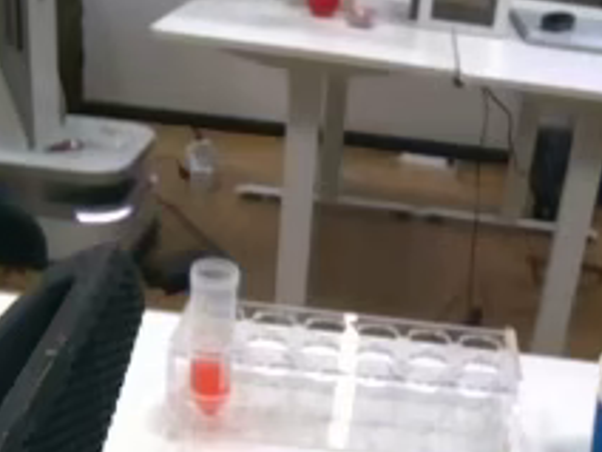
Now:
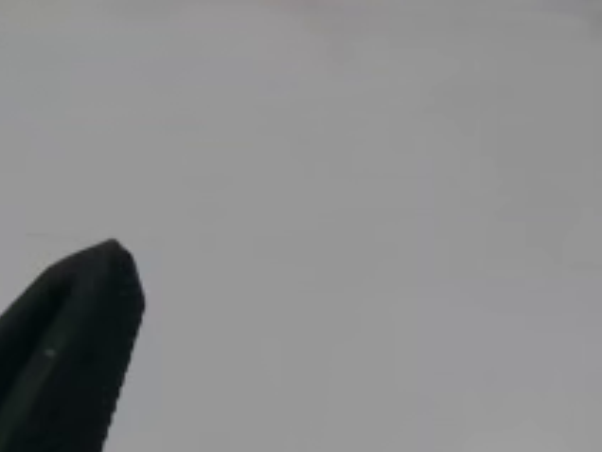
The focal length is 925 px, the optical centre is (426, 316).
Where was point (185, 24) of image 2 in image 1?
out of view
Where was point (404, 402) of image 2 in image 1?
out of view
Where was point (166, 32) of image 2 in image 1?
out of view
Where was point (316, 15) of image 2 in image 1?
out of view
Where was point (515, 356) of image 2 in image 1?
out of view
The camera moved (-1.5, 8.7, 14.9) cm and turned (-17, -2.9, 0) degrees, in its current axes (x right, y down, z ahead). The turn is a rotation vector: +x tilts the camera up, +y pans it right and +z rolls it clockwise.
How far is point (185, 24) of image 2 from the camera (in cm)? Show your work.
Same point in image 1: out of view, so can't triangulate
Depth by eye ≈ 44.0 cm
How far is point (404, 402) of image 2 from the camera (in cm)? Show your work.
Same point in image 1: out of view, so can't triangulate
Depth by eye ≈ 28.7 cm
